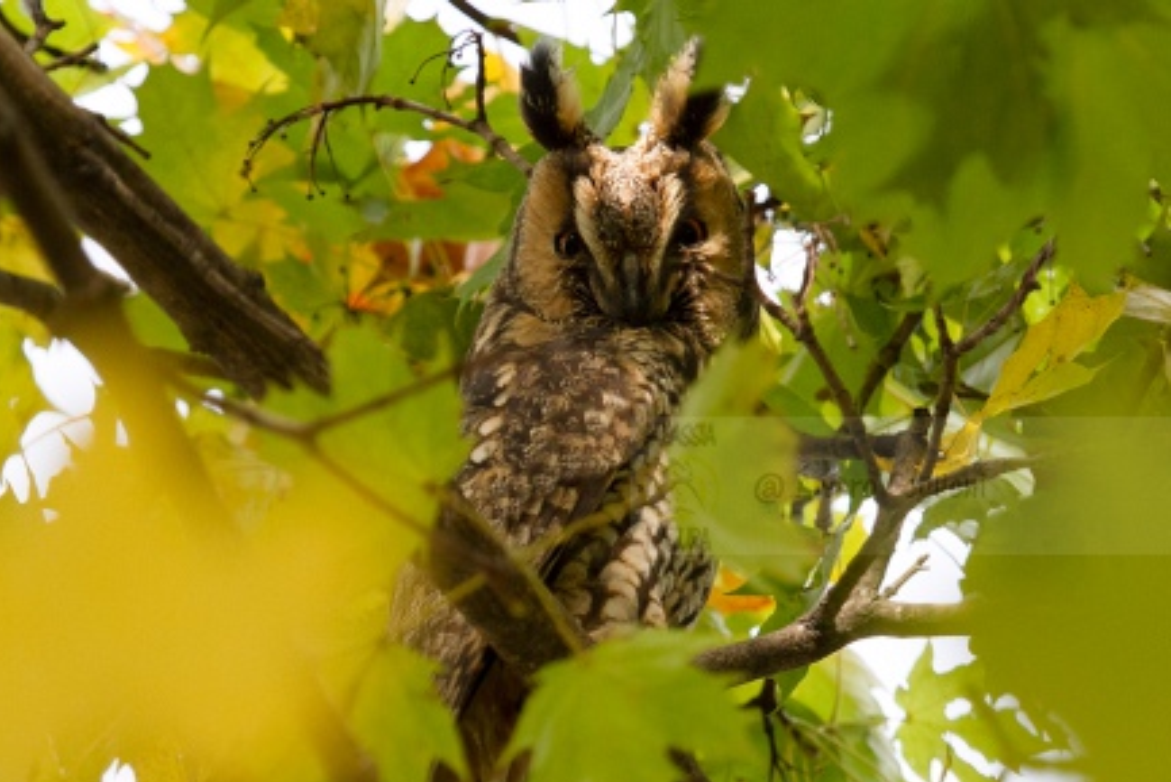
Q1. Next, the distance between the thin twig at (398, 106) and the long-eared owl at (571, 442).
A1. About 15.3 centimetres

